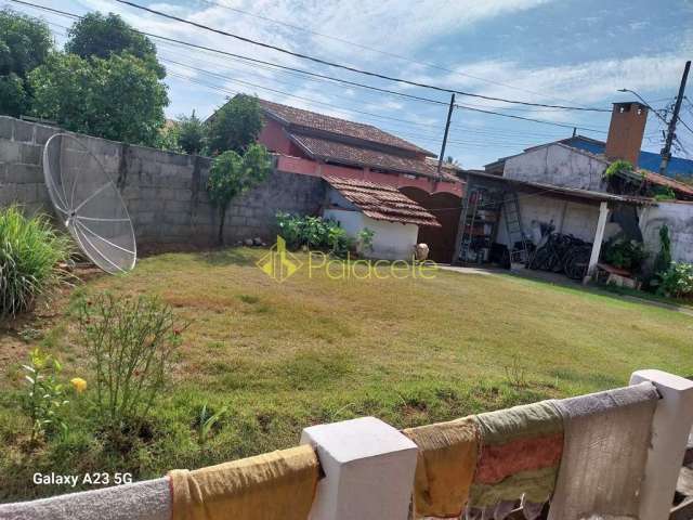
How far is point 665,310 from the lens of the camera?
36.1ft

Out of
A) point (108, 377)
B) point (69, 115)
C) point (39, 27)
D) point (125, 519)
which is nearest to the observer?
point (125, 519)

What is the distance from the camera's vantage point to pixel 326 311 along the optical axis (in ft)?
19.9

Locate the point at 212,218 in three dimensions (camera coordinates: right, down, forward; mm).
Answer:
(-2723, -849, 10109)

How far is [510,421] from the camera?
1.87 metres

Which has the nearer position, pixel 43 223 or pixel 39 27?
pixel 43 223

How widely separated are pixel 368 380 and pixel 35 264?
10.4ft

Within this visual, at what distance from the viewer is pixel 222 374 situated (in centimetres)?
374

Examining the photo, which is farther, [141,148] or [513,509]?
[141,148]

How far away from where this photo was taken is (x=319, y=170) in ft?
71.3

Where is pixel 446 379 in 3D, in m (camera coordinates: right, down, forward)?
(0.85, 1.01, 4.21)

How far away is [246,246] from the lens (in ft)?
34.3

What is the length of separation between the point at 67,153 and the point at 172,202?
9.20 ft

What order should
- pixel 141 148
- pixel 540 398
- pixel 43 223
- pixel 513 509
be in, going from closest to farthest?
pixel 513 509, pixel 540 398, pixel 43 223, pixel 141 148

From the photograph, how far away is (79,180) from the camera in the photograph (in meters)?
6.77

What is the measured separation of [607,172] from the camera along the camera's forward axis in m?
16.6

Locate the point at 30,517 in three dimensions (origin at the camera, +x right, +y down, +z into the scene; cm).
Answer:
(-66, 54, 104)

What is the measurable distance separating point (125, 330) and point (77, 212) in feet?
14.0

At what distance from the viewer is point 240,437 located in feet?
9.61

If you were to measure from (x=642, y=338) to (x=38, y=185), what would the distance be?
8.38 m

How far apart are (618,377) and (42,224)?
260 inches

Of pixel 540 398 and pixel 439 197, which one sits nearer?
pixel 540 398

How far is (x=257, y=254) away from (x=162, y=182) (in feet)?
7.10
